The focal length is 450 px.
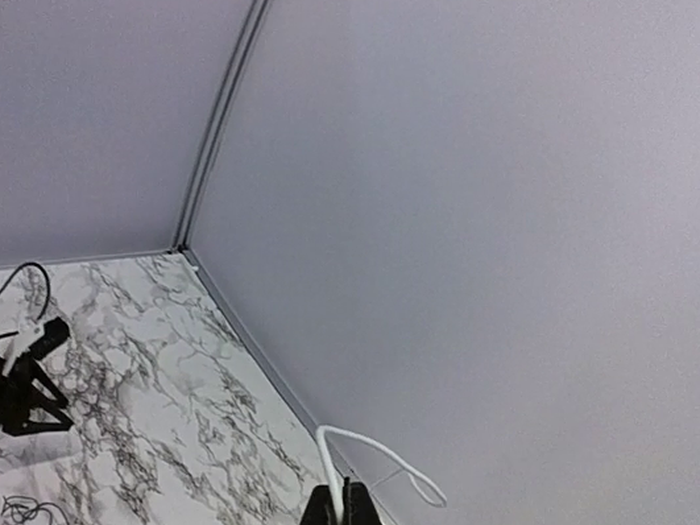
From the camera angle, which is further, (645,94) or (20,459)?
(20,459)

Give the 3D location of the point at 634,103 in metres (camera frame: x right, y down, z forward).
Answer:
(0.299, -0.167, 0.393)

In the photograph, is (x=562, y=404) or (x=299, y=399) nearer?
(x=562, y=404)

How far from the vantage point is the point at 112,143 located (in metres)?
0.78

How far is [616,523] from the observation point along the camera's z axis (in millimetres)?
419

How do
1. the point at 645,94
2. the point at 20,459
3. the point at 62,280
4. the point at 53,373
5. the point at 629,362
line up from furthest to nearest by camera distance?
the point at 62,280 → the point at 53,373 → the point at 20,459 → the point at 629,362 → the point at 645,94

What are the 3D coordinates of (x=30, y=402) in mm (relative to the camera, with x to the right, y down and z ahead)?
(-355, 155, 403)

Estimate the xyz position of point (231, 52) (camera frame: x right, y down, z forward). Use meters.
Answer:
(-0.236, -0.424, 0.828)

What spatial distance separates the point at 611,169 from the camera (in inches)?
16.56

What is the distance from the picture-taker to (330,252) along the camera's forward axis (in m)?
0.71

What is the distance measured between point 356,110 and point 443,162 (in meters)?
0.17

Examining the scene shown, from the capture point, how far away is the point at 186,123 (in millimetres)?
866

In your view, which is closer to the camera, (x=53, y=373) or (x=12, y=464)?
(x=12, y=464)

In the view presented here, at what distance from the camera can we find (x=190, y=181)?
3.162ft

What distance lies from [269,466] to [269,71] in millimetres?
681

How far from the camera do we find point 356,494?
8.5cm

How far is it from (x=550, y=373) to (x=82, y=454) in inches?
24.17

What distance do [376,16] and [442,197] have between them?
29.6 cm

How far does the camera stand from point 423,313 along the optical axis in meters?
0.60

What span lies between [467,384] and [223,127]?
689 millimetres

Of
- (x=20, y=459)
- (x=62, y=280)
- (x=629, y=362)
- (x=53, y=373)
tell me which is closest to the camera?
(x=629, y=362)

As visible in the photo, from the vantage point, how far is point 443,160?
562 millimetres

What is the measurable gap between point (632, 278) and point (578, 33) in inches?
10.83
